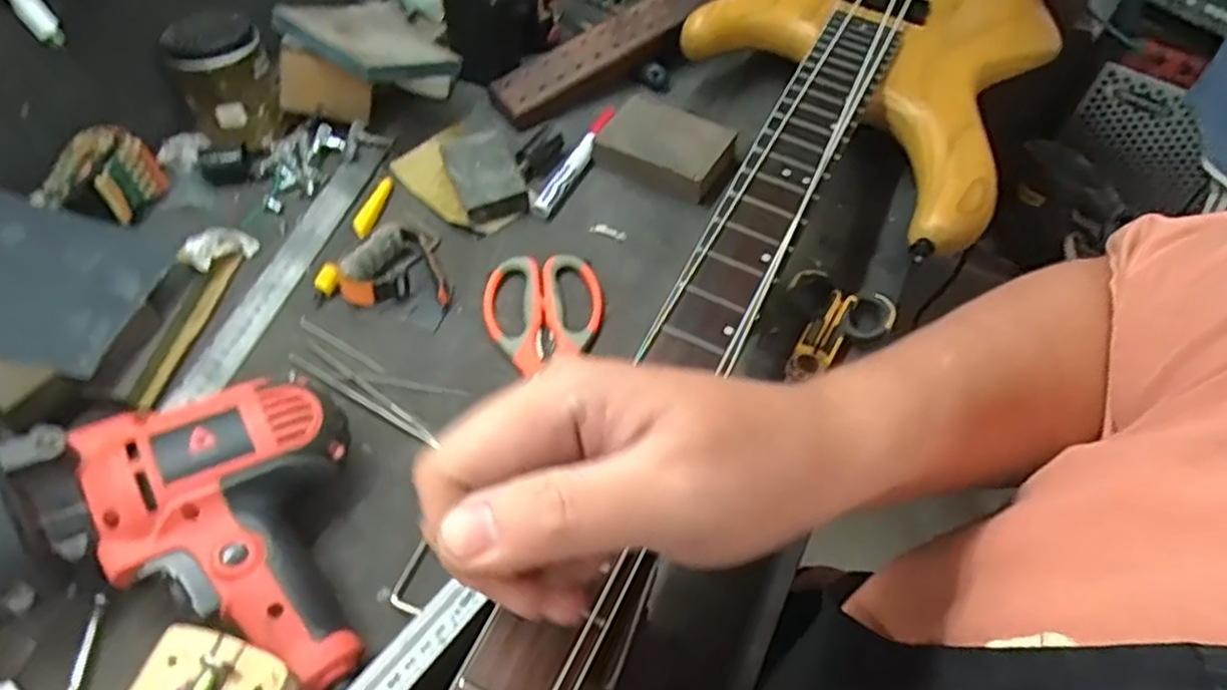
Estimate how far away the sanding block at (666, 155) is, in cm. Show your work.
Opposite edges: (607, 123), (730, 171)
Physical span parallel to the image plane: about 10.6 cm
Span in pixels = sqrt((730 - 607)^2 + (171 - 123)^2) = 132 px
Focal length: about 760 px
Depth = focal length * physical span / span in pixels = 760 * 10.6 / 132 = 61.0 cm
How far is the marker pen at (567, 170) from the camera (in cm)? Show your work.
Opposite edges: (616, 111), (530, 211)
Physical span parallel to the image plane: about 10.6 cm
Span in pixels = sqrt((616 - 530)^2 + (211 - 111)^2) = 132 px
Depth = focal length * physical span / span in pixels = 760 * 10.6 / 132 = 61.0 cm
